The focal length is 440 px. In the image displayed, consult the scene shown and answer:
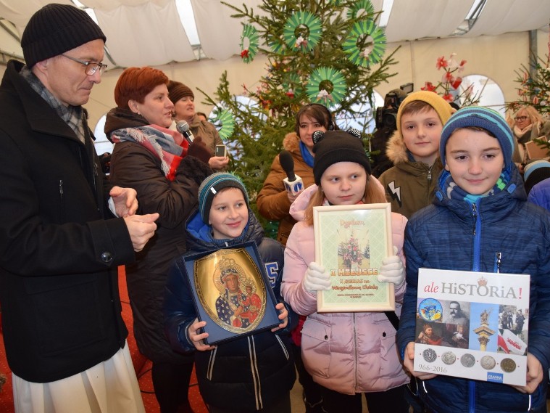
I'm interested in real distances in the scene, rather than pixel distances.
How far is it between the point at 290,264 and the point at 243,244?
261mm

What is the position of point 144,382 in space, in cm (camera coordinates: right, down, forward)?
(-111, 150, 372)

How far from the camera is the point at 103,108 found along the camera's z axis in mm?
12905

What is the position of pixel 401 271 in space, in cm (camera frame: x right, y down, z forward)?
(50, 26, 176)

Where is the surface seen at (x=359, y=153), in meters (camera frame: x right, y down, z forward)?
(0.40, -0.25, 2.07)

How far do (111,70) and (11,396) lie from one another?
10704 mm

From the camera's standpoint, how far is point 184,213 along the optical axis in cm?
237

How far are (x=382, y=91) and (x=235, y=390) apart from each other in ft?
36.3

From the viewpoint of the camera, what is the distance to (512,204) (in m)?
1.61

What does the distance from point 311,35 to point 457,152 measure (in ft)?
6.87

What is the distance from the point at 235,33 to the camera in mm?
10446

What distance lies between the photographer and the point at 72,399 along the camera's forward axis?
5.33 feet

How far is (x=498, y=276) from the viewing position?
4.78 ft

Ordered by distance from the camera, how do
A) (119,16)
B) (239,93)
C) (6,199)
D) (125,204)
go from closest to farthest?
(6,199)
(125,204)
(119,16)
(239,93)

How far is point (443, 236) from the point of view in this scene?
1.67m

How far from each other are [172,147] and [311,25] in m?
1.62

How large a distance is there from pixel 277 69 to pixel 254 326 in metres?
2.69

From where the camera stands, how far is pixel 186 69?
12.1m

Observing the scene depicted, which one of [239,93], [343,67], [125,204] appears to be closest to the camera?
[125,204]

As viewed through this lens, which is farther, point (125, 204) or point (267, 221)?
point (267, 221)

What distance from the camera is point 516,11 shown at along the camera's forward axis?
1039 centimetres

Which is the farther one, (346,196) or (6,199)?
(346,196)
